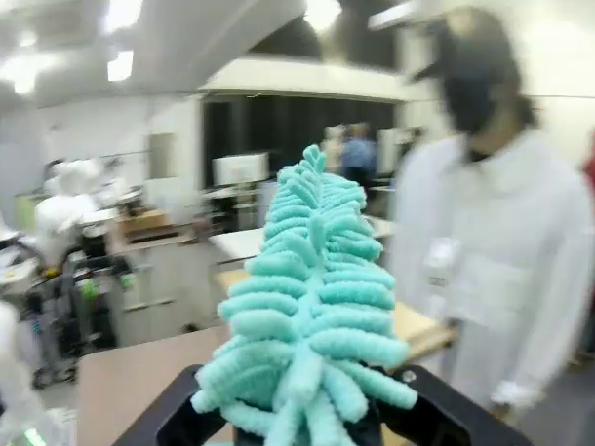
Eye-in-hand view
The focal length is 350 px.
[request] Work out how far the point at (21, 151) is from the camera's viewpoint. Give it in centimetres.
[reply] Roughly 401.0 cm.
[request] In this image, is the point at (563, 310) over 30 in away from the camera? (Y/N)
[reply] N
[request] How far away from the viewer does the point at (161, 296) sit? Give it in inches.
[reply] The camera is 129.9 in from the point at (161, 296).
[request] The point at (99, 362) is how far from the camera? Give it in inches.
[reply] Approximately 34.7 in.
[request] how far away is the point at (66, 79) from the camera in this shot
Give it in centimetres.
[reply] About 345.9 cm from the camera.
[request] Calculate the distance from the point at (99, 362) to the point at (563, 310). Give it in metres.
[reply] Roughly 1.177 m.
